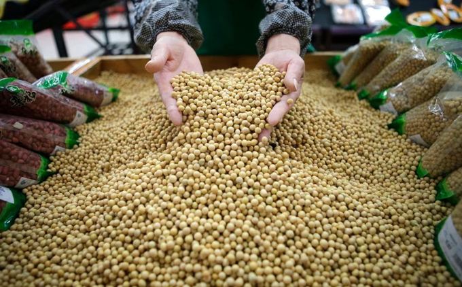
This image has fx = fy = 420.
<question>Give me the range from the camera to the plastic packaging at (419, 86). Answer in inches. Reply in plain English.</question>
<answer>From the viewpoint of this photo, the plastic packaging at (419, 86) is 29.5 inches away.</answer>
<question>Camera distance of the bag of soybeans at (389, 54)? Answer in inches. Reply in plain English.</question>
<answer>The camera sees the bag of soybeans at (389, 54) at a depth of 34.5 inches.</answer>
